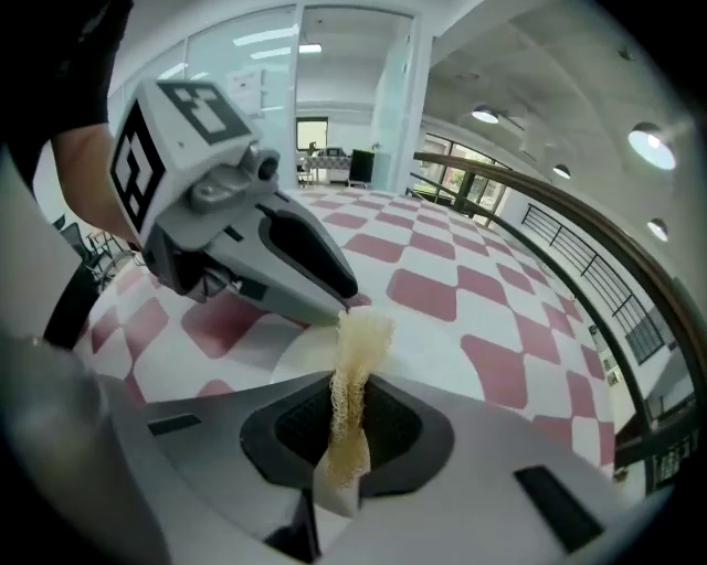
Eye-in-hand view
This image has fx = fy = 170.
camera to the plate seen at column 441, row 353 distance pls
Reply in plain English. Seen from the camera, the plate seen at column 441, row 353 lies at a depth of 127 mm.
